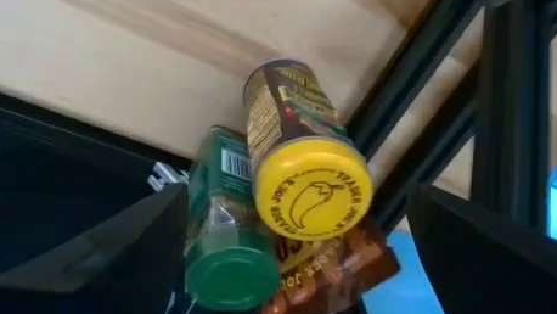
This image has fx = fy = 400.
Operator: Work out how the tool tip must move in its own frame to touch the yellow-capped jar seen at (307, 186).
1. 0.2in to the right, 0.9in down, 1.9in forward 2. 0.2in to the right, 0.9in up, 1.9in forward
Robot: 1
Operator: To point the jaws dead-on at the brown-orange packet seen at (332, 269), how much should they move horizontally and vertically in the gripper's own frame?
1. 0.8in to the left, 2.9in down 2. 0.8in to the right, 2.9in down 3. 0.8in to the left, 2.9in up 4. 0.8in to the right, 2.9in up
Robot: 2
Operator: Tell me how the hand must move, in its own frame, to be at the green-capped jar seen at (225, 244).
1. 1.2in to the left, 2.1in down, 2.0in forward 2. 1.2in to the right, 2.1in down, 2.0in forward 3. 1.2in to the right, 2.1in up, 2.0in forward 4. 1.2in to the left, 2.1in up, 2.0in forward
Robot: 1
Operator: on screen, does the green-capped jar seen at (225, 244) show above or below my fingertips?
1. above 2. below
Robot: 2
